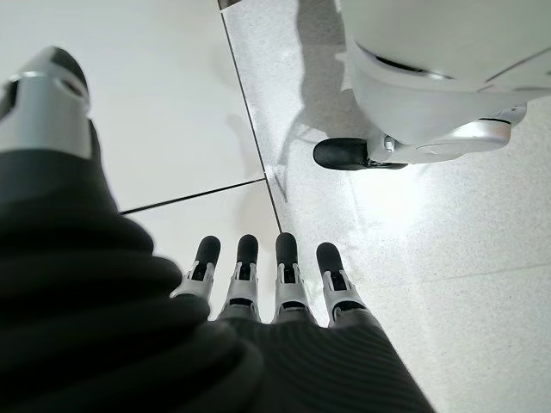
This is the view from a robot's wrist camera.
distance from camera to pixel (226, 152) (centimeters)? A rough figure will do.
40

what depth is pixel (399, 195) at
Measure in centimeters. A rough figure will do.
57

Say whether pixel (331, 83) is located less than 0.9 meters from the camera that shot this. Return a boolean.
True

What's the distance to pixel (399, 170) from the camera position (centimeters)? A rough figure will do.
57

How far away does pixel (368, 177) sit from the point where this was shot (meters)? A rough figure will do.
0.57

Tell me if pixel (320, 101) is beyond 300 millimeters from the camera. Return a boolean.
True

